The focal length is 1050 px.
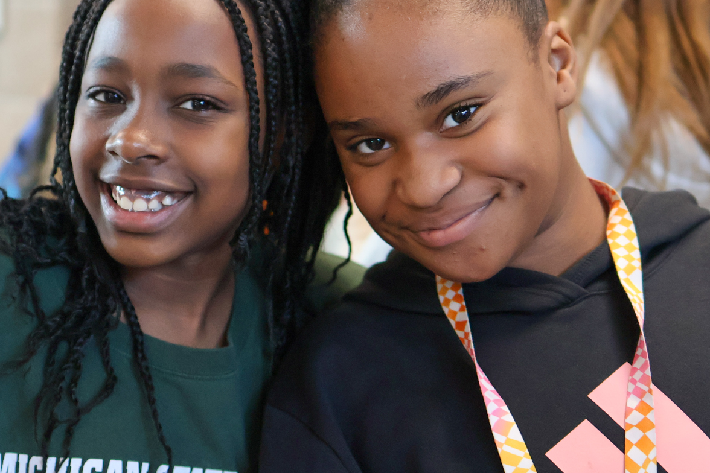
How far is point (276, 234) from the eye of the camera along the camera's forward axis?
1.40 metres

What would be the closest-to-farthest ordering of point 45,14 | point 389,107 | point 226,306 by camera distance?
point 389,107
point 226,306
point 45,14

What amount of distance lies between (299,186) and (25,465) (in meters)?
0.50

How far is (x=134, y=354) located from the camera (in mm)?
1304

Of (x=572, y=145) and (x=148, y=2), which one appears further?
(x=572, y=145)

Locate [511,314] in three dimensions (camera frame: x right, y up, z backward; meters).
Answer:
(0.19, -0.09, -1.28)

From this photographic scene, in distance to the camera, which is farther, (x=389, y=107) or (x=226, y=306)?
(x=226, y=306)

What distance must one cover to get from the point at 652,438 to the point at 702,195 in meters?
0.69

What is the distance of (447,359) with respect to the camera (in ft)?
4.14

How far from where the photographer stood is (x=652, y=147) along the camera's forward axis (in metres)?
1.67

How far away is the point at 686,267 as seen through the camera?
1318 mm

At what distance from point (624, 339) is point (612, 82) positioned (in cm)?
55

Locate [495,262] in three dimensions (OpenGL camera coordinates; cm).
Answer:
(16, -3, -121)

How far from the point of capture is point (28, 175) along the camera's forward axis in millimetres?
2369

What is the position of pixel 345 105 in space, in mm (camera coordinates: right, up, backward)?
(-11, 150, -1192)

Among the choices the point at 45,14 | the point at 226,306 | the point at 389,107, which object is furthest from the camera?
the point at 45,14

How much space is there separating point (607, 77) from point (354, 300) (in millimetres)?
612

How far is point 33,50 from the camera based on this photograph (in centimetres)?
291

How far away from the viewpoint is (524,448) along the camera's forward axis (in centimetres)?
118

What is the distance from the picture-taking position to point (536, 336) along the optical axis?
1.26m

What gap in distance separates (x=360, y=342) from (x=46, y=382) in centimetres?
38

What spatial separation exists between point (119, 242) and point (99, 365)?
0.52 ft

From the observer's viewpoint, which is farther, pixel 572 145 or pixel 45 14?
pixel 45 14
